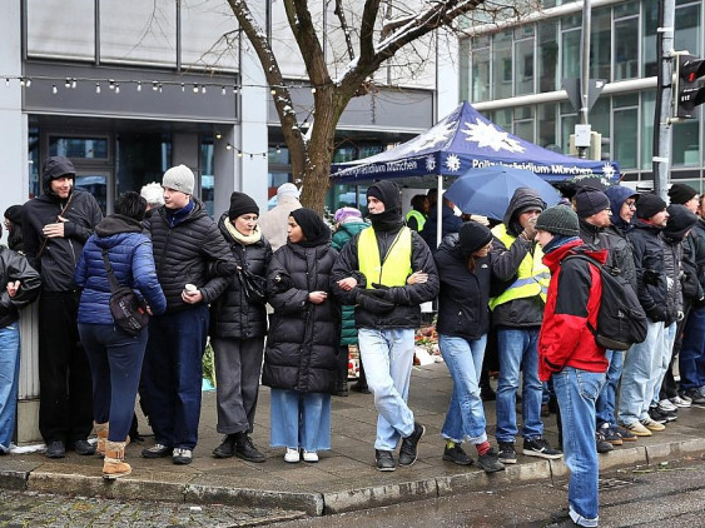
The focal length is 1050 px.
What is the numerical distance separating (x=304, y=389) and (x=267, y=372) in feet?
1.08

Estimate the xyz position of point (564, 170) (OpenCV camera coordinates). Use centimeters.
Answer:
(270, -119, 1344)

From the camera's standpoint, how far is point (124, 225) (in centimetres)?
699

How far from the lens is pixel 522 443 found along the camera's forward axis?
8.48 m

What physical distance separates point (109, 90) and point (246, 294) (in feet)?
38.1

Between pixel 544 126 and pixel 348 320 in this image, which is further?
pixel 544 126

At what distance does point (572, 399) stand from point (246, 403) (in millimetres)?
2657

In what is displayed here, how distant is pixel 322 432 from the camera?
7.77 m

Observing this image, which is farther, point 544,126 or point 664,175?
point 544,126

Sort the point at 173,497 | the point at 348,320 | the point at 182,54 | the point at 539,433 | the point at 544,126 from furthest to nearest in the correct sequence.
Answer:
the point at 544,126, the point at 182,54, the point at 348,320, the point at 539,433, the point at 173,497

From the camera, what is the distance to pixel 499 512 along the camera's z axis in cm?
685

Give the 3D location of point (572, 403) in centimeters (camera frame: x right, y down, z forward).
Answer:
(131, 83, 621)

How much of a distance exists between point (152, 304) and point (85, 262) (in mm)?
566

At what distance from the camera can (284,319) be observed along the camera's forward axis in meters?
7.53

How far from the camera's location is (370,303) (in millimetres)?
7336

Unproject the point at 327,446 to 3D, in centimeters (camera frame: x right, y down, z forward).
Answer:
(-19, 136, 779)

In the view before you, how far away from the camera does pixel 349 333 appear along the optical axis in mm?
10056

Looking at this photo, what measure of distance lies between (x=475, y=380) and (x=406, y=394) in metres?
0.54

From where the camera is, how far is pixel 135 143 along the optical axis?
2054cm

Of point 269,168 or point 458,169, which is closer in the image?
point 458,169

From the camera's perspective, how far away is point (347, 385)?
10758mm

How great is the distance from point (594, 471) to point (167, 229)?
11.2 ft

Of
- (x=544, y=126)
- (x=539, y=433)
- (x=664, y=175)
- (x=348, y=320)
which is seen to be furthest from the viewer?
(x=544, y=126)
